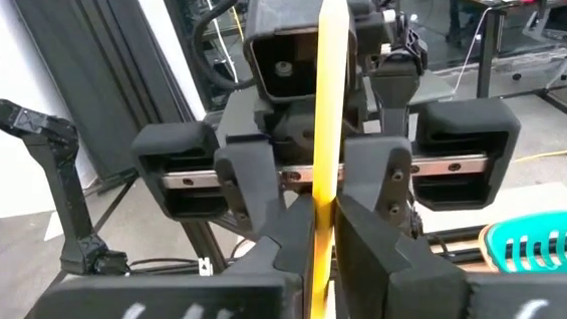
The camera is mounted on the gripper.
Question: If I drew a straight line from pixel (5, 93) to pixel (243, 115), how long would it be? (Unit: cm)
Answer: around 221.0cm

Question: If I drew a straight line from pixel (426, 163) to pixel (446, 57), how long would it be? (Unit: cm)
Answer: around 352.2cm

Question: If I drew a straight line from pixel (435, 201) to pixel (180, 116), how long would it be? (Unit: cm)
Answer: around 322.1cm

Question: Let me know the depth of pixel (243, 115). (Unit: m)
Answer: around 1.288m

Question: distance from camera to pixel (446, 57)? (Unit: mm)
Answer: around 3150mm

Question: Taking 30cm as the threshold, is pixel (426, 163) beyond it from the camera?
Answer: no

